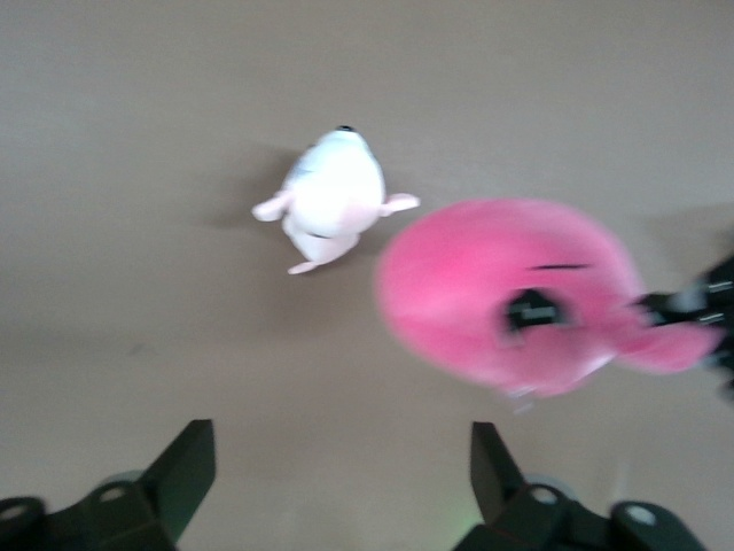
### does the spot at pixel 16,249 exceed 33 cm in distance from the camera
yes

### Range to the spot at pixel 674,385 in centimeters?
78.4

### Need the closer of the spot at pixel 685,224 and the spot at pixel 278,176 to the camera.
spot at pixel 278,176

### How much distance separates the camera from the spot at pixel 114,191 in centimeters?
53.3

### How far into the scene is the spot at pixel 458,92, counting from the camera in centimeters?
61.3

